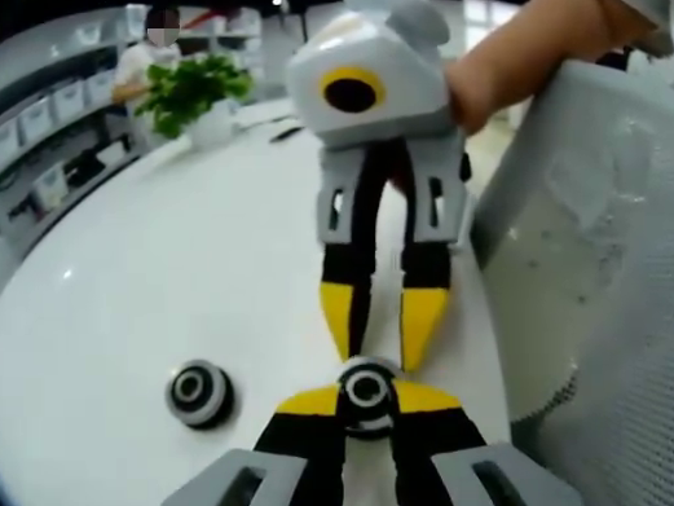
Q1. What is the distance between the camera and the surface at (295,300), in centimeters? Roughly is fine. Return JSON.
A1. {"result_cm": 20}

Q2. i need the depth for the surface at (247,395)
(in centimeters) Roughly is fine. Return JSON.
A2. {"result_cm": 14}

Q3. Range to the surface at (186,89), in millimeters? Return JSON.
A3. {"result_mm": 542}

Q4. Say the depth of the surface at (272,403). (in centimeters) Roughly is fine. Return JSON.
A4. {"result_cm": 14}

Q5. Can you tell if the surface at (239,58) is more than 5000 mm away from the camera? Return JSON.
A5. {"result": false}

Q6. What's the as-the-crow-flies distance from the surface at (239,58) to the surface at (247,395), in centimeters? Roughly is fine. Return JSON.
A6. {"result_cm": 425}

